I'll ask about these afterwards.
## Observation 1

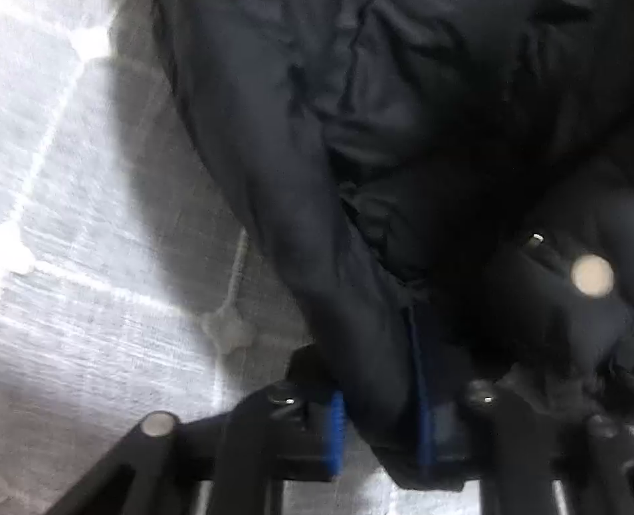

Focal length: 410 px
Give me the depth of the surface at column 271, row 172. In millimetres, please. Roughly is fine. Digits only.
78
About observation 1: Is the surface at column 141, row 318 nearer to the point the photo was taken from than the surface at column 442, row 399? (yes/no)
No.
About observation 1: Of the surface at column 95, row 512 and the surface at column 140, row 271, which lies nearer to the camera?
surface at column 95, row 512
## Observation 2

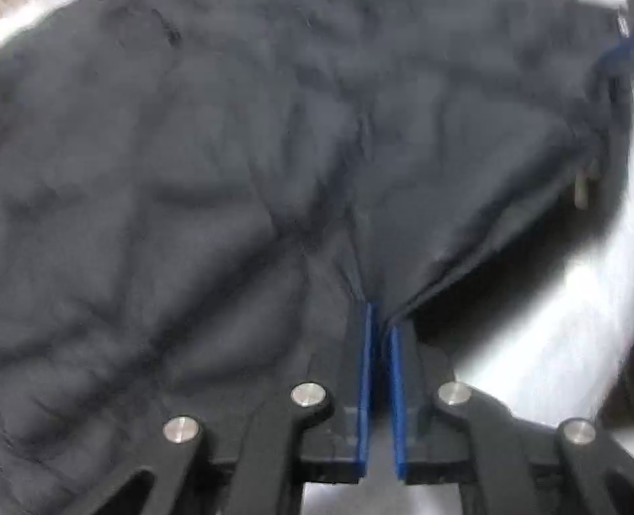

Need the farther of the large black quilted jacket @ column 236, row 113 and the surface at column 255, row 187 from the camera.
large black quilted jacket @ column 236, row 113
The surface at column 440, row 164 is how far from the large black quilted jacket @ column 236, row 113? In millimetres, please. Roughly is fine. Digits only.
87
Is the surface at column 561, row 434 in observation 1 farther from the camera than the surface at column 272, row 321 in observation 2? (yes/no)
No.
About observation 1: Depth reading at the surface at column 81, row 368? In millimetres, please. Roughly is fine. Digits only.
100
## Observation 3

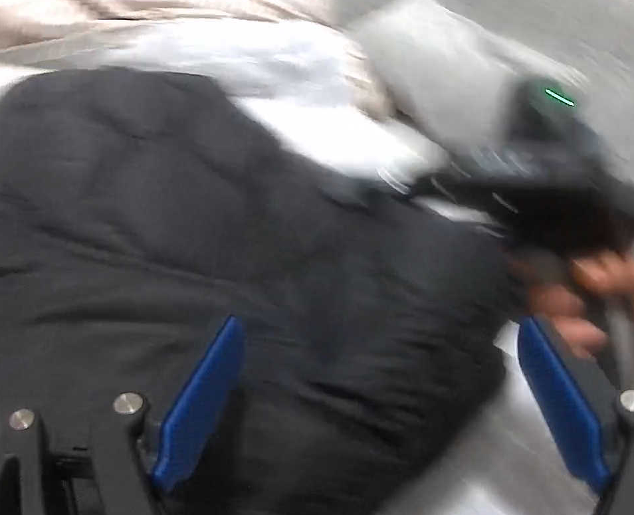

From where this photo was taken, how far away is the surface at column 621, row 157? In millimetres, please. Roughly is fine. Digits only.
823
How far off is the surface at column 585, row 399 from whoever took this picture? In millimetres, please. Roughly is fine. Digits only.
74
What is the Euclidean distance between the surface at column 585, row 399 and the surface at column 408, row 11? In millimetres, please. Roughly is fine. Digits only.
1340
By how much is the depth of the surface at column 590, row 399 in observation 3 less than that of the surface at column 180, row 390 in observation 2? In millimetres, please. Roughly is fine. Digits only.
29
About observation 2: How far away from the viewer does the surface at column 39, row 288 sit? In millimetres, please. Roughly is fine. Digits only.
115
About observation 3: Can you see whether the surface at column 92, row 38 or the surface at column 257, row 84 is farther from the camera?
surface at column 257, row 84
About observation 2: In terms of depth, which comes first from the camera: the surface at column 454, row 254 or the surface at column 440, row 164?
surface at column 454, row 254
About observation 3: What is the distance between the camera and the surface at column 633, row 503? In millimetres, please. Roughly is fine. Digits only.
43
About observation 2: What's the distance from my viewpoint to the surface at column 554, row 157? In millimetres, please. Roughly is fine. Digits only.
122
